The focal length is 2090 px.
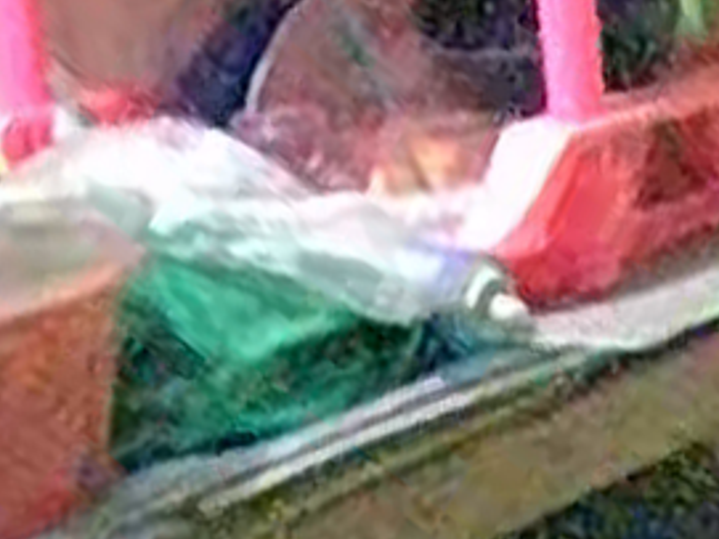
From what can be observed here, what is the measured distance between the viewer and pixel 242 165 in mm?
916

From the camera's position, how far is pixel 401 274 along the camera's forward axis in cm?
94.4

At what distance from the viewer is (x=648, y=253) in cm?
111.4

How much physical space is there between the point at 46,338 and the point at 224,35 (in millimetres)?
429

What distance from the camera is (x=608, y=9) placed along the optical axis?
106.6cm

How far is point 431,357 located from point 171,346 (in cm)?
12.4

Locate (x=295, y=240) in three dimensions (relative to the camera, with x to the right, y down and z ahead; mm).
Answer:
(-27, -13, 912)

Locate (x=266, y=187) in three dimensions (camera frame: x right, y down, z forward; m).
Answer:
(-0.039, -0.036, 0.912)

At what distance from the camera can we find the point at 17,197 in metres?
0.883

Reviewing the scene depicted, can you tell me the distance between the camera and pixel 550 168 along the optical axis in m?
0.994

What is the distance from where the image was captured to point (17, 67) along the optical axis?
51.19 inches

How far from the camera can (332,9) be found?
1216 mm

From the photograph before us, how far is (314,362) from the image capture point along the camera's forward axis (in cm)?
92.7

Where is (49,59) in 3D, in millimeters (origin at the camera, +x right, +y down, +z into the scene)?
(-189, -129, 1316)

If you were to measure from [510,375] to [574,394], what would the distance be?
0.052 m
